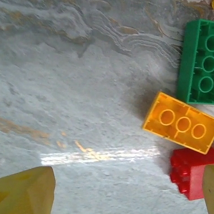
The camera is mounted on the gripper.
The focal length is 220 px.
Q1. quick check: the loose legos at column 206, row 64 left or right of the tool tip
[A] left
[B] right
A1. B

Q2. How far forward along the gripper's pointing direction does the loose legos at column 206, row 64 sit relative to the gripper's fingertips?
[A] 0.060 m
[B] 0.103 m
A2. B

